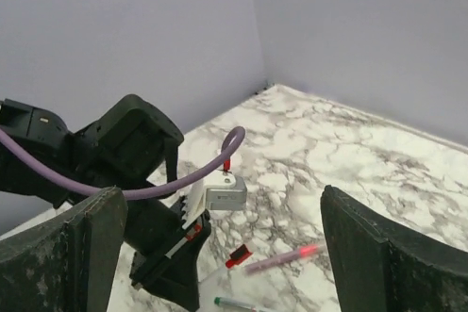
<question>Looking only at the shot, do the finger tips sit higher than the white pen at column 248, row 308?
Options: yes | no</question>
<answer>yes</answer>
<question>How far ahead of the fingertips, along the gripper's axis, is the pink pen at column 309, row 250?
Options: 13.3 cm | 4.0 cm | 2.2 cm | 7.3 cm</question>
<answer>13.3 cm</answer>
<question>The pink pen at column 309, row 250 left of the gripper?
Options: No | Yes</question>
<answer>No</answer>
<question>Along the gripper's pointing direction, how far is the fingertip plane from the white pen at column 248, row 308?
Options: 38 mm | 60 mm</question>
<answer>60 mm</answer>
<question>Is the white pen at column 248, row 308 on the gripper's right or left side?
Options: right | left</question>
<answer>right</answer>
